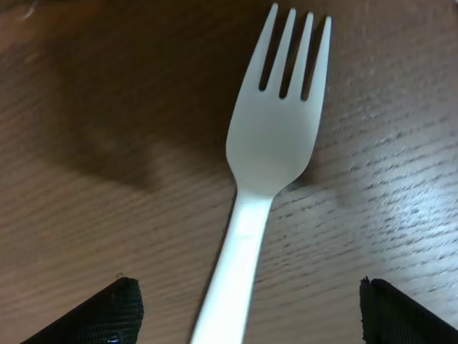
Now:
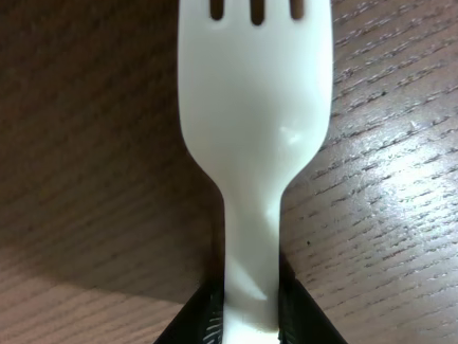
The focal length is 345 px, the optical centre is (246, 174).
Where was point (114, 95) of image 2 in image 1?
[173, 127]
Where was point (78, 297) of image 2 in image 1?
[126, 256]
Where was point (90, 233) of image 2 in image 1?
[143, 211]
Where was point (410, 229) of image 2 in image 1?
[356, 234]
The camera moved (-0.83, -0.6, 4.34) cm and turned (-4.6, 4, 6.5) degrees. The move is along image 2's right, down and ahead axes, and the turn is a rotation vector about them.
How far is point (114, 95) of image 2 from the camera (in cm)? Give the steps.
In image 1: (173, 127)
Lens distortion: small
Corrected for the turn = (173, 127) rotated by (4.6, -4, -6.5) degrees = (140, 108)
Shift in x = 140 - 114 = 26 px
Pixels from centre = 140 - 246 = -106 px
Depth = (focal length * move right - pixels from centre * move ahead) / shift = (345 * (-0.83) - (-106) * 4.34) / 26 = (-286.35 - (-460.04)) / 26 = 173.69 / 26 = 6.7 cm
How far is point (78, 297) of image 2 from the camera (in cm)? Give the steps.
In image 1: (126, 256)
Lens distortion: small
Corrected for the turn = (126, 256) rotated by (4.6, -4, -6.5) degrees = (109, 243)
Shift in y = 243 - 297 = -54 px
Pixels from centre = 243 - 174 = 69 px
Depth = (focal length * move down - pixels from centre * move ahead) / shift = (345 * (-0.6) - 69 * 4.34) / (-54) = (-207 - 299.46) / (-54) = -506.46 / (-54) = 9.4 cm
